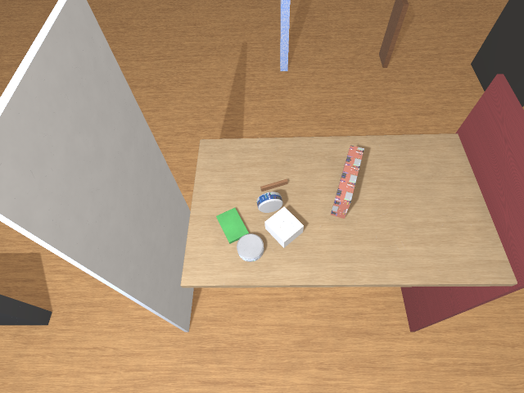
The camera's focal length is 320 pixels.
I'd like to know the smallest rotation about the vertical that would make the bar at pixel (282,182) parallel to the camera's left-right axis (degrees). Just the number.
18
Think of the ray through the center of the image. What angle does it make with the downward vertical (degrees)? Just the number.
31
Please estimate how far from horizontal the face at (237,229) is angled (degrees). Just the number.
0
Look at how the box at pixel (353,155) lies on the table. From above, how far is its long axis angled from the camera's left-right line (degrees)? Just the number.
70
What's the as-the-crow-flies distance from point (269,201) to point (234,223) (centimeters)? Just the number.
14.4
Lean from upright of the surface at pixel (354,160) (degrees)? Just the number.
90
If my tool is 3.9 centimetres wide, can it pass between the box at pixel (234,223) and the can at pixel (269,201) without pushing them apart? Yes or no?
yes
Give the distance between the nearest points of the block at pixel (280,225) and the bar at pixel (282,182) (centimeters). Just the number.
10.9
